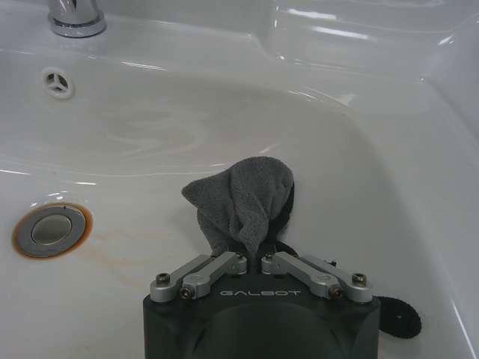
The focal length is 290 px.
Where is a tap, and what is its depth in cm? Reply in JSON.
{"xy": [73, 18], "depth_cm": 26.6}
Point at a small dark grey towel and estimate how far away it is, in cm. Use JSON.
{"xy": [236, 201], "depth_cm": 19.2}
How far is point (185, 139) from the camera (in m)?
0.277
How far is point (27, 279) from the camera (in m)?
0.240
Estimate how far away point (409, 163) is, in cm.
20.0
